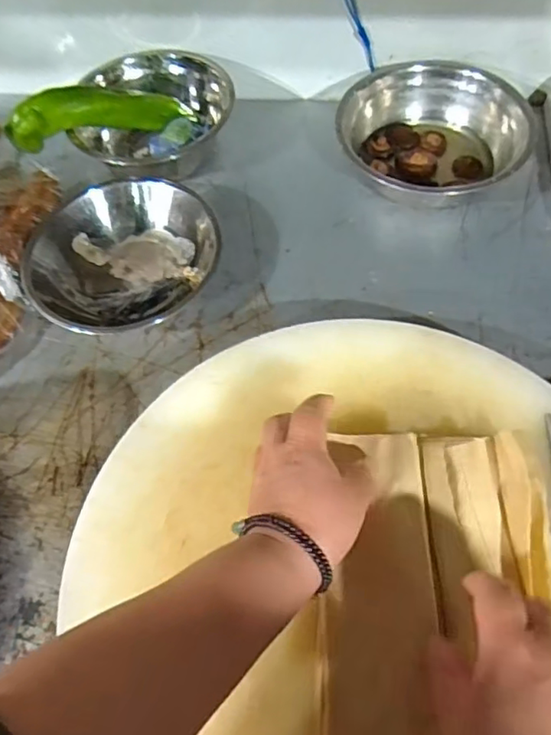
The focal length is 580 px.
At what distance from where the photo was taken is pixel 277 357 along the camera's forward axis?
0.49m

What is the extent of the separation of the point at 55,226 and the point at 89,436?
0.21 meters

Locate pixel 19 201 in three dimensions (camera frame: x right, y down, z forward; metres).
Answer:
(-0.263, -0.170, 0.599)

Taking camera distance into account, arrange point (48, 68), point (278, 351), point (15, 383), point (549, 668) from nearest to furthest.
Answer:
point (549, 668) → point (278, 351) → point (15, 383) → point (48, 68)

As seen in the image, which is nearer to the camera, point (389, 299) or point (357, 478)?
point (357, 478)

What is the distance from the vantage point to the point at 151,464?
454 mm

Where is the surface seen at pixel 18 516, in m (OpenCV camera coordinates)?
(-0.217, 0.126, 0.493)

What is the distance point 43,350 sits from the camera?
57.2 cm

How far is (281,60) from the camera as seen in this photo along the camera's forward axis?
69.4 centimetres

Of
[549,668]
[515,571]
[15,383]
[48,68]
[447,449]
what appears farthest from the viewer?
[48,68]

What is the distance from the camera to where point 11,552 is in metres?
0.48

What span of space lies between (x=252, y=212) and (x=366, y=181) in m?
0.13

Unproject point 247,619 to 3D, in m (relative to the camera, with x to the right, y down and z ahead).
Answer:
(-0.014, 0.125, 0.289)

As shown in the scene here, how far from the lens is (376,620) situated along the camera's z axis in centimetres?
37.4

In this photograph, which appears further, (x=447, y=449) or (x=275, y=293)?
(x=275, y=293)

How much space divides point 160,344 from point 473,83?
42.2 centimetres

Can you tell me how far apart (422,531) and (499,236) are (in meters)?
0.35

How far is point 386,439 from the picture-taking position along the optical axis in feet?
1.39

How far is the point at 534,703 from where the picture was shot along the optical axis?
264 millimetres

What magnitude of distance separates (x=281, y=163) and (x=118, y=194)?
0.20 metres

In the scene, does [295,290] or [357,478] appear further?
[295,290]

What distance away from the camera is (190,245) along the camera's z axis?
2.025 feet

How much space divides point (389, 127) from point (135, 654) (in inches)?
24.06
